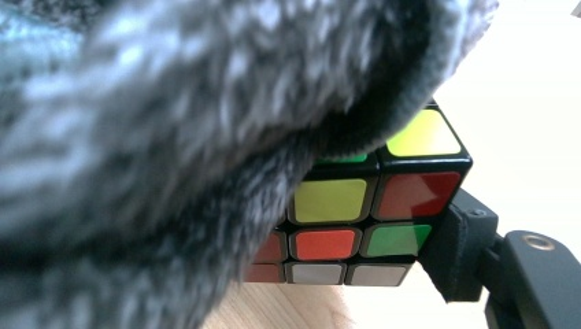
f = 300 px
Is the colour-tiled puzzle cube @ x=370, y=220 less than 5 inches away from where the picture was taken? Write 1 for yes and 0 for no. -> 1
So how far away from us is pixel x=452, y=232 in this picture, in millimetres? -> ~79 millimetres
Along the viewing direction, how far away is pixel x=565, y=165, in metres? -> ~0.199 metres
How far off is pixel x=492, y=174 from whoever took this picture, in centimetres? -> ~19.1 centimetres
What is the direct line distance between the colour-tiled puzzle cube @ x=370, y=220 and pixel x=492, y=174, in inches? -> ~6.0 inches
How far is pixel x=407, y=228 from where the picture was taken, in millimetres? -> ~86 millimetres
